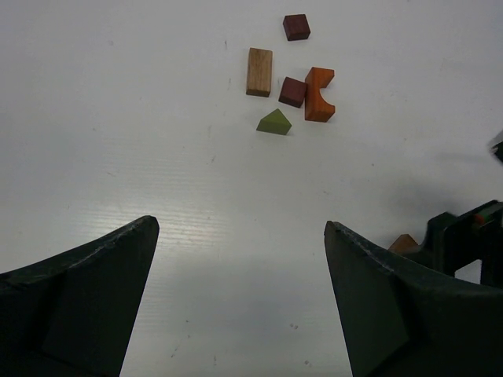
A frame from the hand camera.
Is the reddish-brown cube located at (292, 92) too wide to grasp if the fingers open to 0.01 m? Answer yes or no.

yes

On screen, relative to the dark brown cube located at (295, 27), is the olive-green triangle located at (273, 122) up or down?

down

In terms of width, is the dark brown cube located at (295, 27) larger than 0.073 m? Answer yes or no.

no

